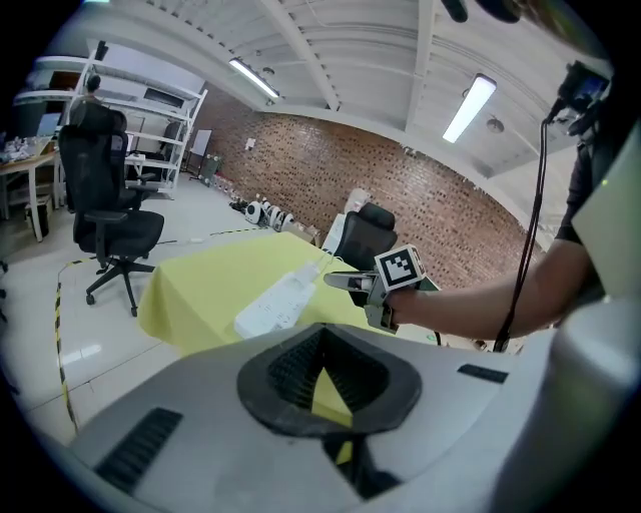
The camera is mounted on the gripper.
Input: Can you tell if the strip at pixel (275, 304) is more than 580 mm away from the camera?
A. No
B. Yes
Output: A. No
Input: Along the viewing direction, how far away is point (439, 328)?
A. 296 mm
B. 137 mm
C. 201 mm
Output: C. 201 mm
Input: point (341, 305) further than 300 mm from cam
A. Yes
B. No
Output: A. Yes
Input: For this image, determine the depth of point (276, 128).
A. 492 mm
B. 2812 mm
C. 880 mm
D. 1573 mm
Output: B. 2812 mm
